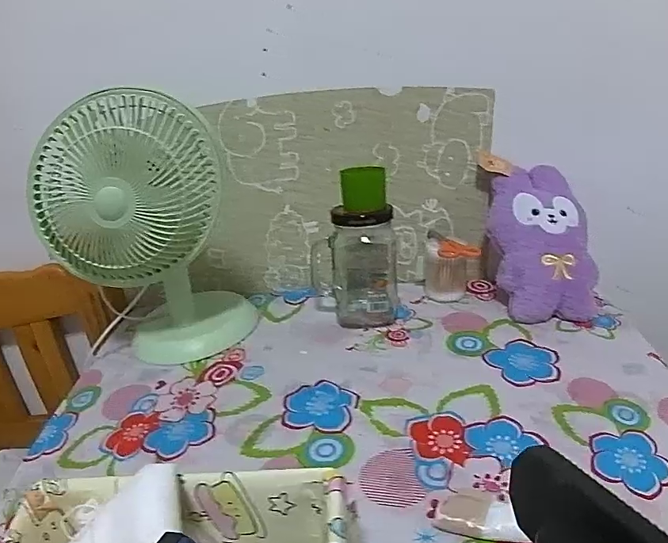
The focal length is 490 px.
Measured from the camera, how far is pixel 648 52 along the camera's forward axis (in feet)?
1.883

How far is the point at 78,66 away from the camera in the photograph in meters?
0.611

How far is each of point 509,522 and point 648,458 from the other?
16.1 cm

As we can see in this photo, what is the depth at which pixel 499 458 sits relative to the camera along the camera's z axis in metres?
0.355

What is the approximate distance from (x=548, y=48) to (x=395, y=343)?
0.466 meters

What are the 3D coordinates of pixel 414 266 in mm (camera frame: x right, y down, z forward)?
(117, -8, 715)

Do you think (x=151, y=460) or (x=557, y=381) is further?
(x=557, y=381)

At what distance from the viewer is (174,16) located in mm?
594

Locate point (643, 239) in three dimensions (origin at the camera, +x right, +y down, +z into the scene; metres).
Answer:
(0.488, -0.079, 0.678)

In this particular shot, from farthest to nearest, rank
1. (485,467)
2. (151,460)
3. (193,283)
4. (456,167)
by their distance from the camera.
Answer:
(193,283)
(456,167)
(151,460)
(485,467)

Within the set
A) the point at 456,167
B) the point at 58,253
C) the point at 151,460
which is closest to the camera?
the point at 151,460

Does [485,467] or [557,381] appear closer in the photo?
[485,467]

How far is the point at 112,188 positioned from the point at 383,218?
0.294 metres

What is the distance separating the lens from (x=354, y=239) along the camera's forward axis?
555mm

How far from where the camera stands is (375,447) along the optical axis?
0.387 metres

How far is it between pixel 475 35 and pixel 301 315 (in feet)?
1.479

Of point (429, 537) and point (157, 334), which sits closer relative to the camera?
point (429, 537)

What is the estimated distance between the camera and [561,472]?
0.243 feet

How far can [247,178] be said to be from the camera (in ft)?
2.225

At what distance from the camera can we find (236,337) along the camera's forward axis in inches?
23.45

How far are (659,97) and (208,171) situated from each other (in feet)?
2.098

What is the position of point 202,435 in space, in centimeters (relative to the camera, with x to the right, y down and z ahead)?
(-12.6, 14.7, 42.8)

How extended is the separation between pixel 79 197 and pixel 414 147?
426 mm
